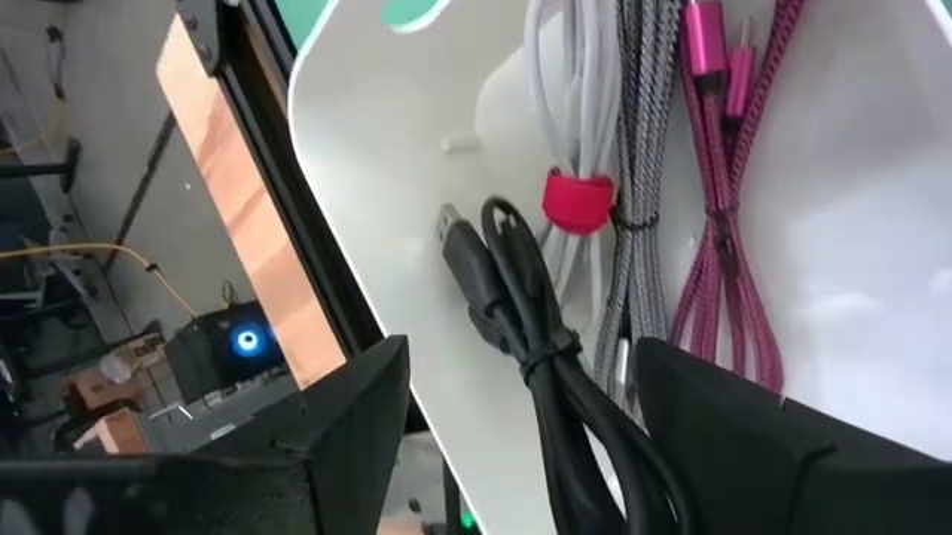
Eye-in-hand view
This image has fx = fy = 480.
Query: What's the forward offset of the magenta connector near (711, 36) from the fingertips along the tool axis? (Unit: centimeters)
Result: 4.3 cm
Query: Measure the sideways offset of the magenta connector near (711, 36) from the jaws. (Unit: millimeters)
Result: Right by 51 mm
